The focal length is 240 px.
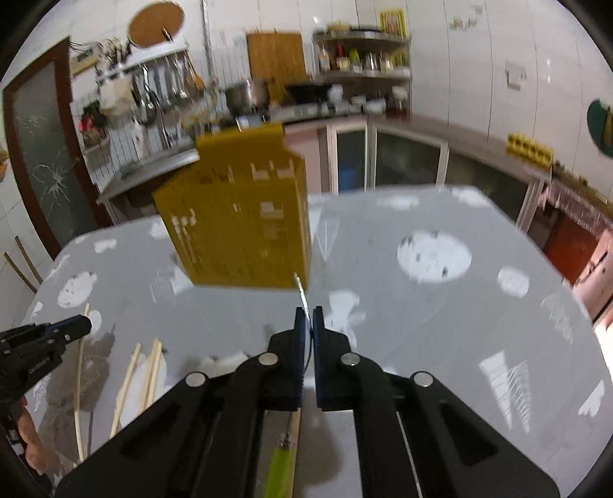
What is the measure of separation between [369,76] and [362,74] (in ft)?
0.218

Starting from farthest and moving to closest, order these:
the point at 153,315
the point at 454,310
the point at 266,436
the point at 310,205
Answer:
1. the point at 310,205
2. the point at 153,315
3. the point at 454,310
4. the point at 266,436

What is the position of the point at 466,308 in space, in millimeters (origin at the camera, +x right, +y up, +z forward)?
(177, -64, 214)

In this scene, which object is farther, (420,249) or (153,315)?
(420,249)

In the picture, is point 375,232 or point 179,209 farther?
point 375,232

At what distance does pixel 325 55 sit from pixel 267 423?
6.703 feet

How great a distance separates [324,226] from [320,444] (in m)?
0.279

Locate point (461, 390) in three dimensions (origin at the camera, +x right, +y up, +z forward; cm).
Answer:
(13.7, -12.3, 14.9)

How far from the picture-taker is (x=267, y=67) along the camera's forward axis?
1.251m

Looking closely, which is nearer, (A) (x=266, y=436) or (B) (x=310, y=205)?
(A) (x=266, y=436)

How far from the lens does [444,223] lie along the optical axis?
33.4 cm

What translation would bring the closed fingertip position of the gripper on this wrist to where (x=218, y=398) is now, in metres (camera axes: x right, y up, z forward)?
(-0.027, -0.006, -0.075)

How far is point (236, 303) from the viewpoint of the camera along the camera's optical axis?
0.254 meters

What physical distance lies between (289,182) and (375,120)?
1348 millimetres

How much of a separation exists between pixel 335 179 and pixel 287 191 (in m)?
1.281

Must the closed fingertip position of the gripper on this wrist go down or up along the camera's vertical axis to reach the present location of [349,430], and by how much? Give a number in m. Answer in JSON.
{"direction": "down", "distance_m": 0.102}

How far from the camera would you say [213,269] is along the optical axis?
0.258 metres

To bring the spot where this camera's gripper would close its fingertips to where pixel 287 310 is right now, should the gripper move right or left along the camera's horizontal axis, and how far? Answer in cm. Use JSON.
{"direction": "left", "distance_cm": 2.2}

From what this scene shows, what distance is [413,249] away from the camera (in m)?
0.295

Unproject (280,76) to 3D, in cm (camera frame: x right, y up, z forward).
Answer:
(-18.8, 123.8, 133.2)

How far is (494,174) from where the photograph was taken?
0.812 meters

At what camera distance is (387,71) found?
4.184 ft

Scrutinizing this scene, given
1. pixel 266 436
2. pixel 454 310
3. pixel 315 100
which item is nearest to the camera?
pixel 266 436

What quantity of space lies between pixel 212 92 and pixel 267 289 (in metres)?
1.467

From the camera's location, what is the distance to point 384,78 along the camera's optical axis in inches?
57.02

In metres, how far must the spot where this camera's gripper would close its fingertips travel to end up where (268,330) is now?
0.111

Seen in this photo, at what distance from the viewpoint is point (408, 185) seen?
4.322 ft
